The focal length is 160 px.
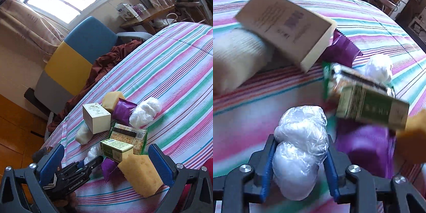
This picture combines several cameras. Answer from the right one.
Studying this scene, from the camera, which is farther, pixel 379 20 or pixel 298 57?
pixel 379 20

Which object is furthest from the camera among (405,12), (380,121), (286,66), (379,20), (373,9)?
(405,12)

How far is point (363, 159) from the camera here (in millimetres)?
122

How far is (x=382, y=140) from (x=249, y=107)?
0.120 meters

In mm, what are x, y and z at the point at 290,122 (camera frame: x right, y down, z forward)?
(-19, 11, 105)

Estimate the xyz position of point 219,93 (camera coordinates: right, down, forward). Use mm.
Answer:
(-91, -11, 122)

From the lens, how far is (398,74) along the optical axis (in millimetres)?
284

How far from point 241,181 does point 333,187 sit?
0.153ft

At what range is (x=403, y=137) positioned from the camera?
14.8 centimetres

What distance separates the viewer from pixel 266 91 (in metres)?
0.147

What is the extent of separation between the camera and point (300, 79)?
0.567 feet

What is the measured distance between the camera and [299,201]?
107 mm

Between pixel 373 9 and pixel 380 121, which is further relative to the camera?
pixel 373 9

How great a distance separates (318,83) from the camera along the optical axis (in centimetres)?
18.0

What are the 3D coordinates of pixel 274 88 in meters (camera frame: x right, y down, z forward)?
(-0.045, -0.018, 0.152)

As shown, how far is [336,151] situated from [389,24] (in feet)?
1.887

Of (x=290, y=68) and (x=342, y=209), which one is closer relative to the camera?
(x=342, y=209)

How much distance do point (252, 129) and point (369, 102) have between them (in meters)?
0.104

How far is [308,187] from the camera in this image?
0.298 feet

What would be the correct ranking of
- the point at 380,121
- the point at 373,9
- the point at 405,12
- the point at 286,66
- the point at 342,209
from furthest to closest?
the point at 405,12
the point at 373,9
the point at 286,66
the point at 380,121
the point at 342,209

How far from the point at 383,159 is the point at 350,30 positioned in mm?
275

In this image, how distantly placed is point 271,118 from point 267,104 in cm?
1.4

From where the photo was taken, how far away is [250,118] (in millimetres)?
126
